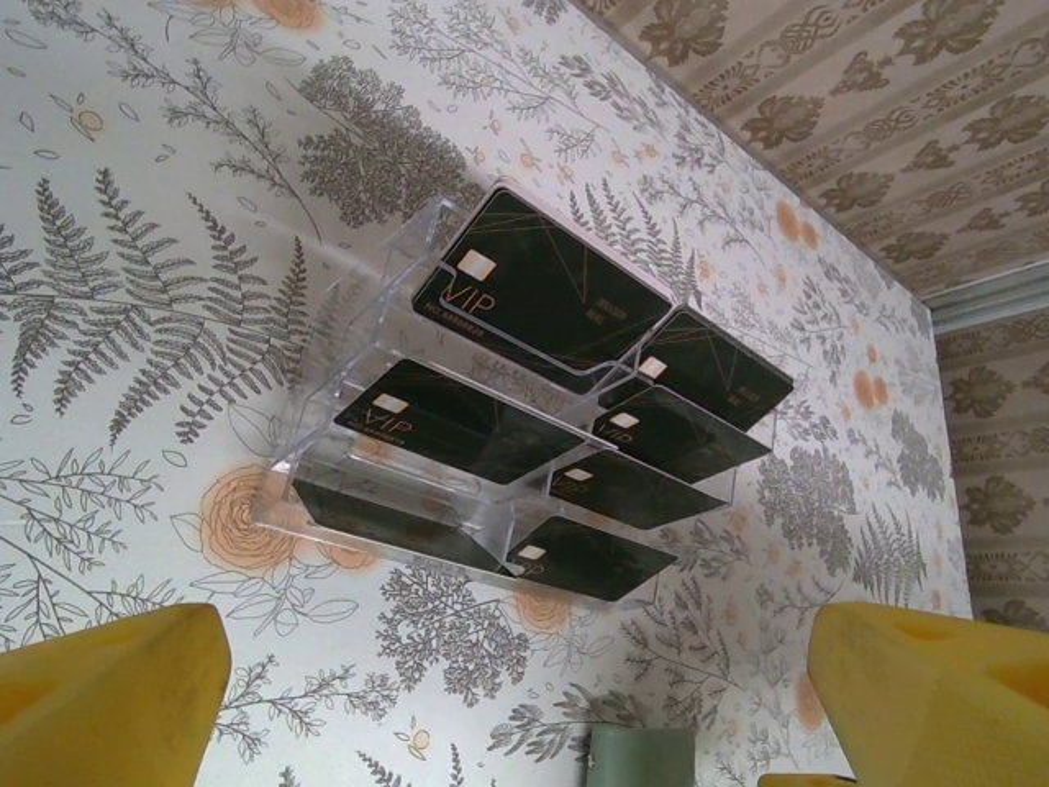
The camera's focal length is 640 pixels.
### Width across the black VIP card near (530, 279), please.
52 mm

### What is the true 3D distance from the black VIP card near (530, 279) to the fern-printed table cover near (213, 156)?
148 mm

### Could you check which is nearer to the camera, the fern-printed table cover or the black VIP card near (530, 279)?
The black VIP card

